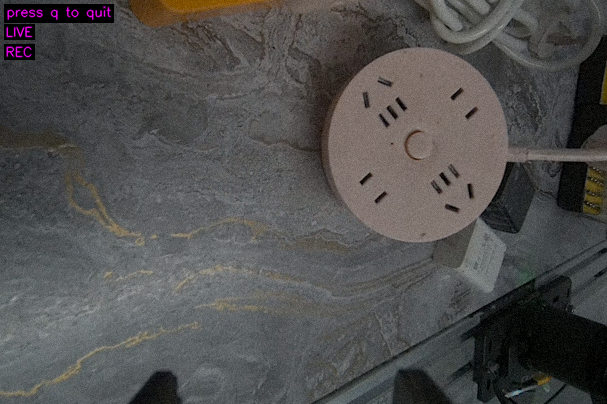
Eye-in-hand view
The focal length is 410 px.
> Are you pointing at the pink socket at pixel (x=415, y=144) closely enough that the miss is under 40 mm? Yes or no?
No.
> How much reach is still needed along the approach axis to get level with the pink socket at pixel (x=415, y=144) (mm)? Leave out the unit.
153
